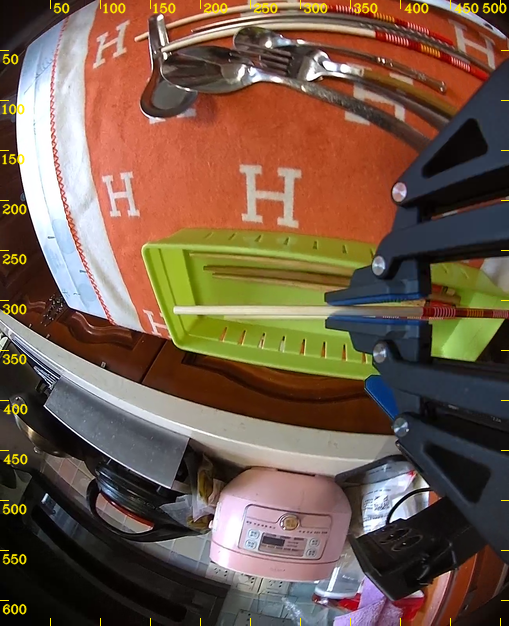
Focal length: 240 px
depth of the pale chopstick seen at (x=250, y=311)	0.13 metres.
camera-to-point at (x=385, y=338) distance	0.08 metres.
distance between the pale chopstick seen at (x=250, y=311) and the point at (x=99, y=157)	0.22 metres.
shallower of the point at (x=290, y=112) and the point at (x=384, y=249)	The point at (x=384, y=249).
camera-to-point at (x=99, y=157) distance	0.15 metres.
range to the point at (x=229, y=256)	0.20 metres.
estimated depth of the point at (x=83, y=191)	0.18 metres.
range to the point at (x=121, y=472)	0.33 metres.
